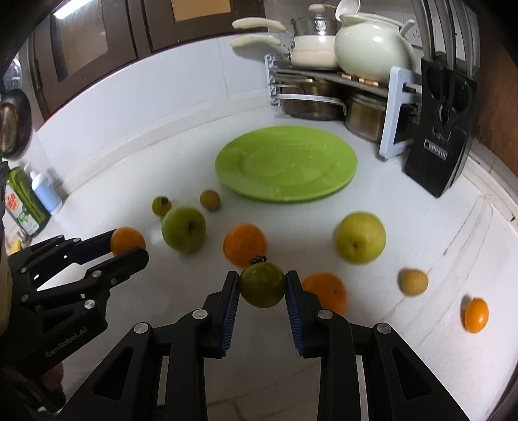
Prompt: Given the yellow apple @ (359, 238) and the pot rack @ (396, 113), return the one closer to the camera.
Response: the yellow apple

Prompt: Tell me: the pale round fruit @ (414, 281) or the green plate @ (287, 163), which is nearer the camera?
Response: the pale round fruit

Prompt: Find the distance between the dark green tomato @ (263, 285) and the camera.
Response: around 0.107 meters

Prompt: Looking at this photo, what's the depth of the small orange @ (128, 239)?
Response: around 0.128 meters

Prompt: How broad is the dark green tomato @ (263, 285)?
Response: around 0.029 meters

